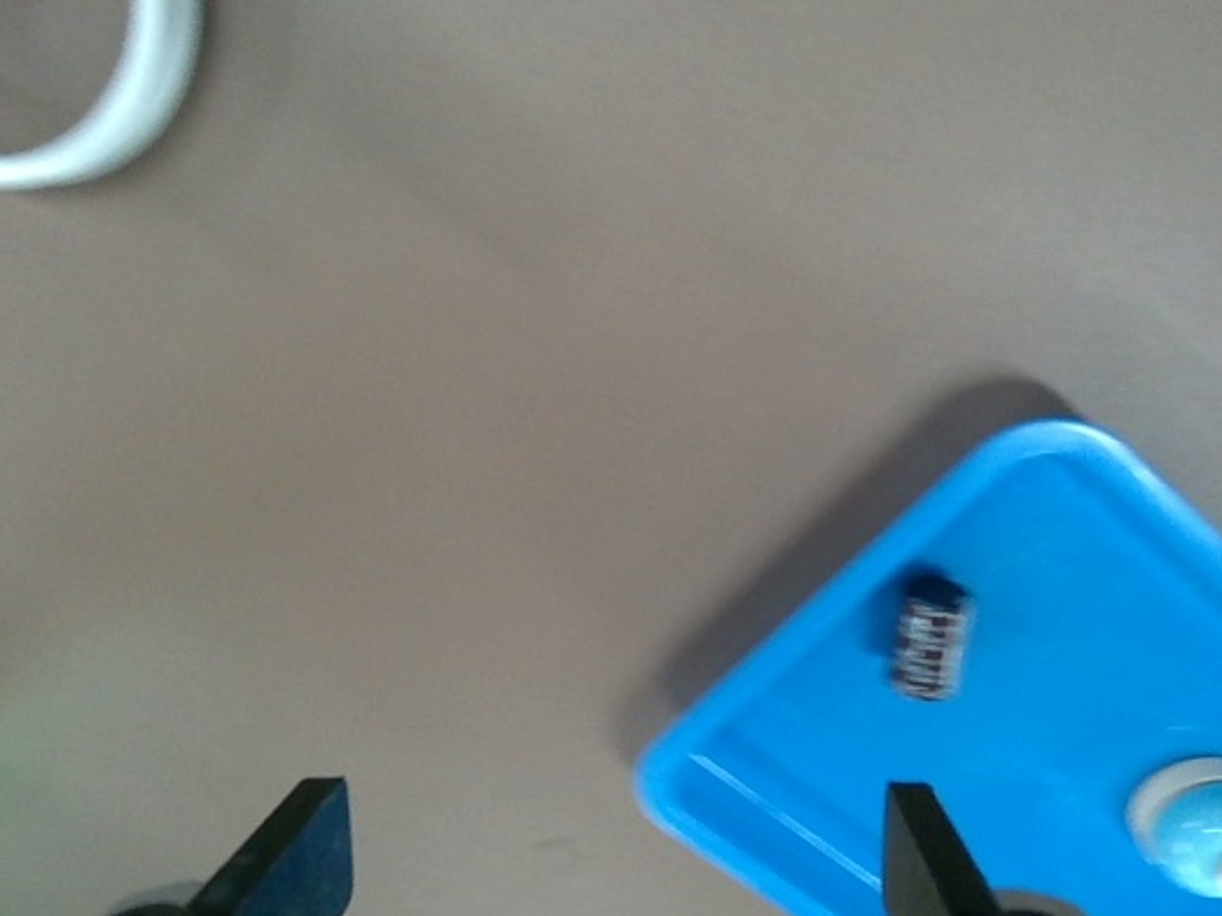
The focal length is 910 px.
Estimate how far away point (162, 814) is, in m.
0.489
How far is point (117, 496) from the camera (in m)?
0.408
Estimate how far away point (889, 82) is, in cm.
31.5
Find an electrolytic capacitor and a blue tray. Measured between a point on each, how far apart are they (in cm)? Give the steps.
Electrolytic capacitor: pixel (933, 629), depth: about 37.0 cm
Blue tray: pixel (1129, 653), depth: about 40.1 cm
Offset across the image: about 9.8 cm
Depth offset = 40.1 - 37.0 = 3.1 cm
Distance = sqrt(offset across the image^2 + depth offset^2) = sqrt(9.8^2 + 3.1^2) = 10.3 cm
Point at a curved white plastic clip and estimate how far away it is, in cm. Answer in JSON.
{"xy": [143, 92], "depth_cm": 31.6}
